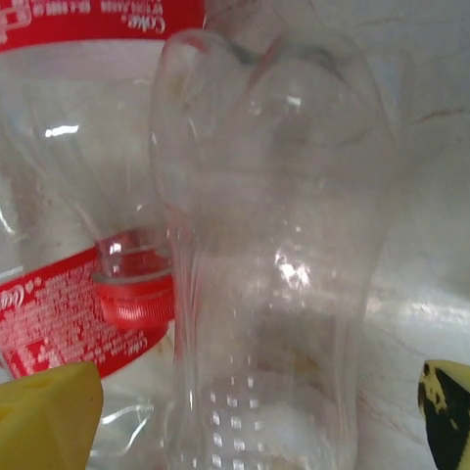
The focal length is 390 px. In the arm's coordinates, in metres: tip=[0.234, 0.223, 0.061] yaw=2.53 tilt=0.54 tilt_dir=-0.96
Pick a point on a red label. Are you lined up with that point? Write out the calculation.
Red label: at (8, 24)
Going straight down, the gripper lands at: (327, 303)
Offset right in the picture: about -0.055 m
Offset up in the picture: about 0.082 m
Picture right, in the arm's axes = (cos(yaw), sin(yaw)) = (cos(2.53), sin(2.53)) = (-0.819, 0.574)
Picture up, in the arm's axes = (-sin(yaw), cos(yaw)) = (-0.574, -0.819)
Move = offset right * picture right + offset up * picture up = -0.055 * (-0.819, 0.574) + 0.082 * (-0.574, -0.819) = (-0.002, -0.099) m
New position = tip + move = (0.234, 0.223) + (-0.002, -0.099) = (0.232, 0.124) m
Length of the move = sqrt((-0.002)^2 + (-0.099)^2) = 0.099 m
Lined up (within 0.02 m)? 0.099 >= 0.02, so no
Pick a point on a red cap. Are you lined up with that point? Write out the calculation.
Red cap: at (143, 304)
Going straight down, the gripper lands at: (327, 303)
Offset right in the picture: about -0.048 m
Offset up in the picture: about 0.006 m
Picture right, in the arm's axes = (cos(yaw), sin(yaw)) = (cos(2.53), sin(2.53)) = (-0.819, 0.574)
Picture up, in the arm's axes = (-sin(yaw), cos(yaw)) = (-0.574, -0.819)
Move = offset right * picture right + offset up * picture up = -0.048 * (-0.819, 0.574) + 0.006 * (-0.574, -0.819) = (0.036, -0.032) m
New position = tip + move = (0.234, 0.223) + (0.036, -0.032) = (0.270, 0.191) m
Length of the move = sqrt(0.036^2 + (-0.032)^2) = 0.048 m
Lined up (within 0.02 m)? 0.048 >= 0.02, so no
